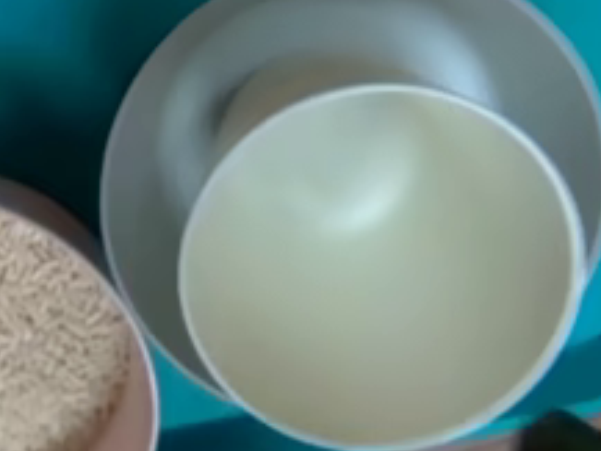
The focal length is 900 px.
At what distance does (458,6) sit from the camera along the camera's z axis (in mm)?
207

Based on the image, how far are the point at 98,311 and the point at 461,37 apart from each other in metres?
0.123

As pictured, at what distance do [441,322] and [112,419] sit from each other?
10.5 centimetres

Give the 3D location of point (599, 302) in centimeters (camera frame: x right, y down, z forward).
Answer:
(8.8, 2.2, 28.7)

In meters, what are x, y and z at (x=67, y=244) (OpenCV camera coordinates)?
(-0.056, 0.005, 0.211)

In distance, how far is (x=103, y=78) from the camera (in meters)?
0.244

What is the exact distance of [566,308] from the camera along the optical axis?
0.180m

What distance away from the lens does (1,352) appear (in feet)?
0.839

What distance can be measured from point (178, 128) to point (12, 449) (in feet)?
0.389

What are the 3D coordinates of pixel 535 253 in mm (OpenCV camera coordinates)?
(45, 5, 185)

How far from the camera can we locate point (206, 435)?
0.289 m

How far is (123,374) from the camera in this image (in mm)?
253

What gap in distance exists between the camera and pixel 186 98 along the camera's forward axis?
207 mm

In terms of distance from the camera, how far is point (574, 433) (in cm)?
9.2

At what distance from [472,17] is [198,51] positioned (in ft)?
0.209

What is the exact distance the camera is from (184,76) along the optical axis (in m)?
0.204
